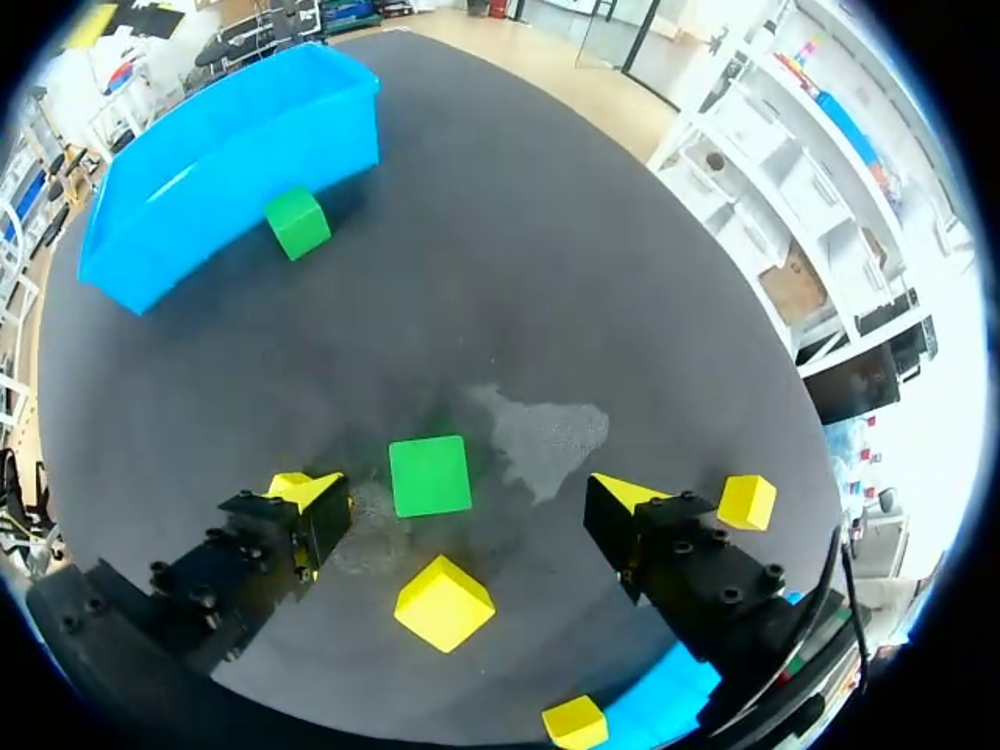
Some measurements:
Estimate the green cube at (430,477)'s real width, not how big it looks in the image. -> 30mm
Measure the green cube at (430,477) to the yellow cube at (446,603), straight line. -> 52mm
What is the depth value of the yellow cube at (446,603)? -> 102mm
